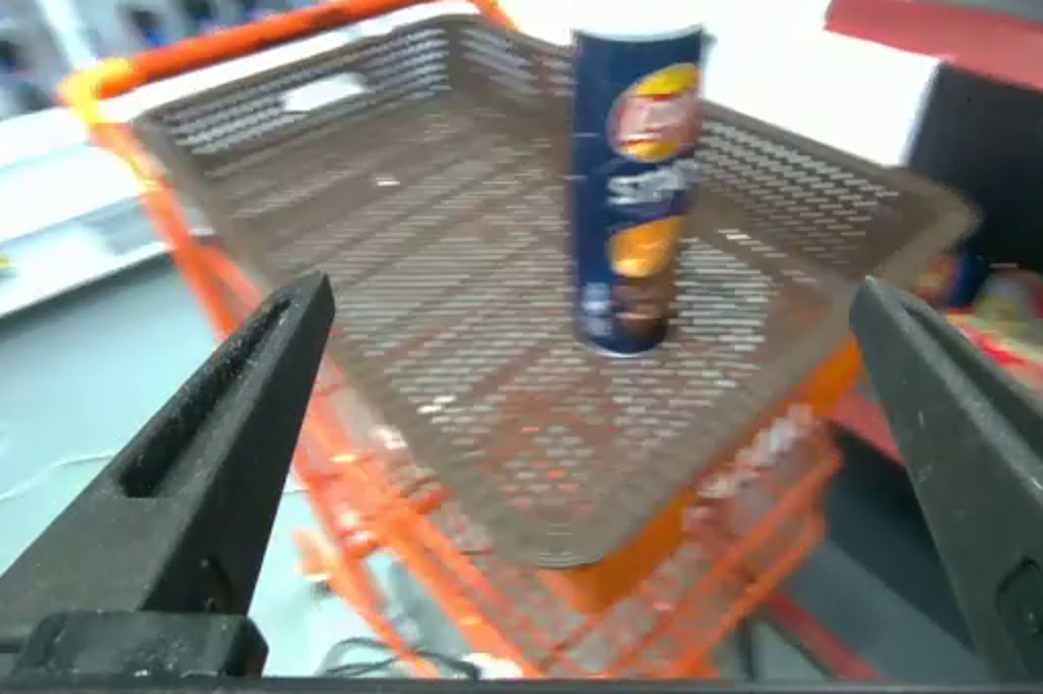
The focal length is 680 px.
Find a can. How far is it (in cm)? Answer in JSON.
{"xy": [635, 115], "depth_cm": 30.9}
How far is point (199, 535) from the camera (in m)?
0.079
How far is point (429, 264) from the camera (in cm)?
50.2
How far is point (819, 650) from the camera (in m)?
0.938
